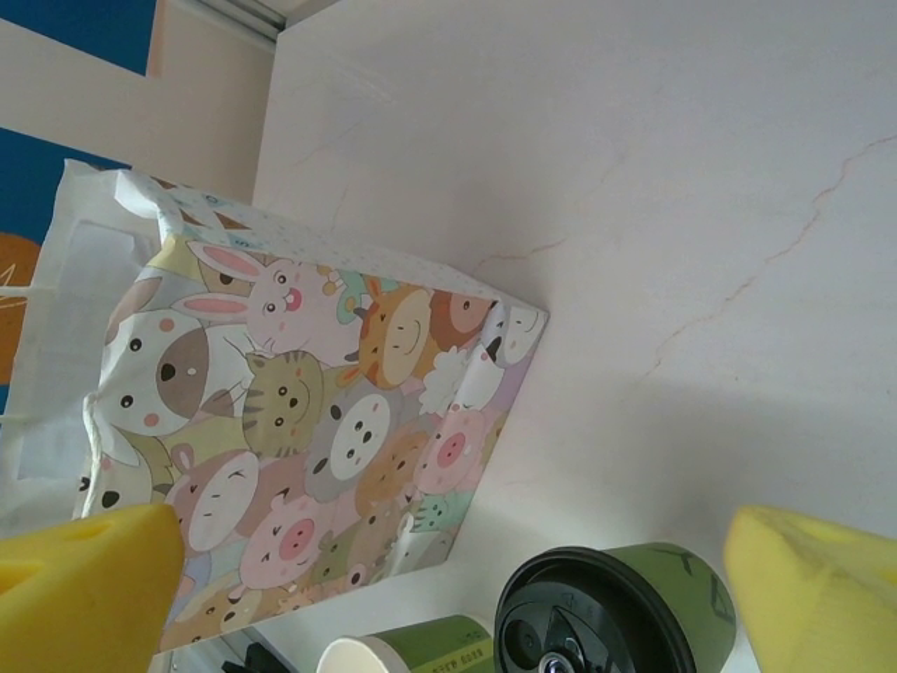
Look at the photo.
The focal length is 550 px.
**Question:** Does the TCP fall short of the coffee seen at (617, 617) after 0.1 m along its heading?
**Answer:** no

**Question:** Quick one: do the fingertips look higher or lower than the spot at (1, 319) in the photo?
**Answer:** lower

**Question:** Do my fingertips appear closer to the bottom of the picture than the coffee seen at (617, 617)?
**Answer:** no

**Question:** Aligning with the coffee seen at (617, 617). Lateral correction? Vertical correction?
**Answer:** right: 0.063 m; down: 0.115 m

